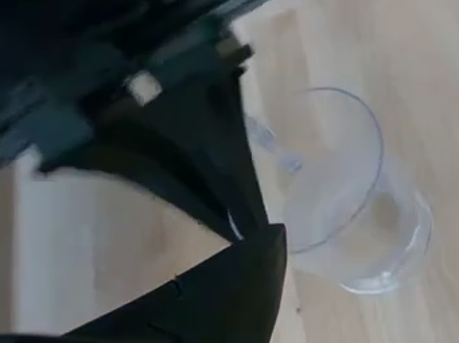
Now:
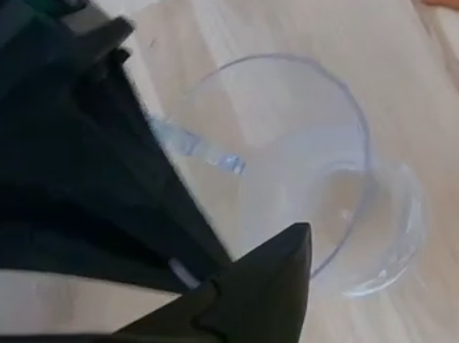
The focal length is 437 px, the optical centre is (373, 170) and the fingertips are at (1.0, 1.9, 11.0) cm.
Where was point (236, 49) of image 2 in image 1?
[327, 65]
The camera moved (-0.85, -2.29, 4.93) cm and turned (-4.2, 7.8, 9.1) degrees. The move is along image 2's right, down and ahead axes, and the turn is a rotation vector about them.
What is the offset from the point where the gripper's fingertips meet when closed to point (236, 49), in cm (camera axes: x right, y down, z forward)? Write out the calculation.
Same point in image 1: (327, 65)
Lens distortion: small
Corrected for the turn = (327, 65) rotated by (4.2, -7.8, -9.1) degrees = (245, 41)
Disparity in x = 245 - 236 = 9 px, too small to triangulate
Depth by eye ≈ 30.0 cm
Right of the camera = (x - centre x) * depth / focal length = (236 - 373) * 30.0 / 437 = -9.4 cm
Down from the camera = (y - centre y) * depth / focal length = (49 - 170) * 30.0 / 437 = -8.3 cm
From the fingertips = (right, down, depth) - fingertips = (-9.4, -8.3, 30.0) - (1.0, 1.9, 11.0) = (-10.4, -10.2, 19.0) cm
Would closing now pinch that exact spot? no
